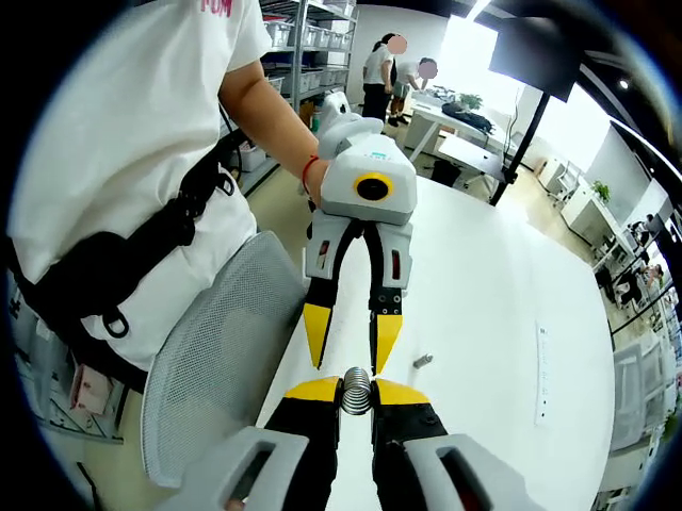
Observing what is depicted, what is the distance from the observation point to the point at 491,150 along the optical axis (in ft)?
5.506

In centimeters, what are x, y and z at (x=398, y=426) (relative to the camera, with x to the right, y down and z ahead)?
(1.7, 5.5, 6.7)

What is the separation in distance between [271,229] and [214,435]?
143.8 cm

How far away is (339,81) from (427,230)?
309.3 cm

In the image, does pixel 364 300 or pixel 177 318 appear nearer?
pixel 177 318

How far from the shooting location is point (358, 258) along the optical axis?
494 millimetres

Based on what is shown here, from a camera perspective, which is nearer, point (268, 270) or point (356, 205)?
point (356, 205)

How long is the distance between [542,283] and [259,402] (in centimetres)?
83.2

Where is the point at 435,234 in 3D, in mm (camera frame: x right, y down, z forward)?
(224, -103, 570)

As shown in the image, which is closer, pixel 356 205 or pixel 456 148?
pixel 356 205

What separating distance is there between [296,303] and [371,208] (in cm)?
29.8

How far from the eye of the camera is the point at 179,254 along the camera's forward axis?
0.185 meters

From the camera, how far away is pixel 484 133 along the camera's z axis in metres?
1.521

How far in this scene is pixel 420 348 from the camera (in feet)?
1.294

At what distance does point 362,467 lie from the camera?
0.264 meters

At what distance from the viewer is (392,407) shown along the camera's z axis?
8.0 centimetres

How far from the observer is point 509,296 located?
0.488 metres

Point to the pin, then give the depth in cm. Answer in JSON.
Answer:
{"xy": [424, 360], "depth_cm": 34.1}

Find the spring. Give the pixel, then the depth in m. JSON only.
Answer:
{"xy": [358, 386], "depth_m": 0.101}
